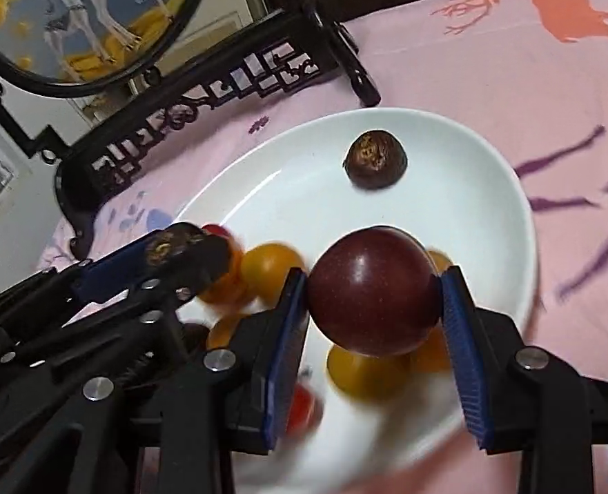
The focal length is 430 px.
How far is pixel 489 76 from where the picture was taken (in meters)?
0.294

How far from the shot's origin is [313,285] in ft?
0.401

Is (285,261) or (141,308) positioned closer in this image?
(141,308)

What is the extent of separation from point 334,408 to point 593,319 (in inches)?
5.18

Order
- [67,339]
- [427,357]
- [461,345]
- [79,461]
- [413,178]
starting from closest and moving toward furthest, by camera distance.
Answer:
[79,461], [461,345], [67,339], [427,357], [413,178]

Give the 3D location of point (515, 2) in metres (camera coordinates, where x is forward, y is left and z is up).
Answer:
(0.335, -0.209, 0.243)

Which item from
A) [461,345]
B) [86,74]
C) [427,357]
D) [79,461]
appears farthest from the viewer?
[86,74]

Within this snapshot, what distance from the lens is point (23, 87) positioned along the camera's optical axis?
0.368 meters

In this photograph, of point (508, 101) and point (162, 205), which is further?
point (162, 205)

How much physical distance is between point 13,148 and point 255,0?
890 millimetres

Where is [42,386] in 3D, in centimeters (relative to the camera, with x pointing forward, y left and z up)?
(9.1, 6.8, -3.8)

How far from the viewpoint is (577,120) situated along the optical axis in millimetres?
224

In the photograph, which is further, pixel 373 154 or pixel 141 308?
pixel 373 154

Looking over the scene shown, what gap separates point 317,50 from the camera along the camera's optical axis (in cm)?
38.8

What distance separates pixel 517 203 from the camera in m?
0.184

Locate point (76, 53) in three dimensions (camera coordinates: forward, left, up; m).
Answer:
(0.360, 0.245, 0.182)

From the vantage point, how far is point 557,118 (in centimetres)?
23.3

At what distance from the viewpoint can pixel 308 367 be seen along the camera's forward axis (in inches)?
8.90

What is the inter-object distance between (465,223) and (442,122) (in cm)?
6.7

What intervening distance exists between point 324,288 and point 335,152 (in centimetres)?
20.4

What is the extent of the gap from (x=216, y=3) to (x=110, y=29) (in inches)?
33.44

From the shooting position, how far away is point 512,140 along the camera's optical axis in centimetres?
24.5

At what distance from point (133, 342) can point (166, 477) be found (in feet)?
0.203
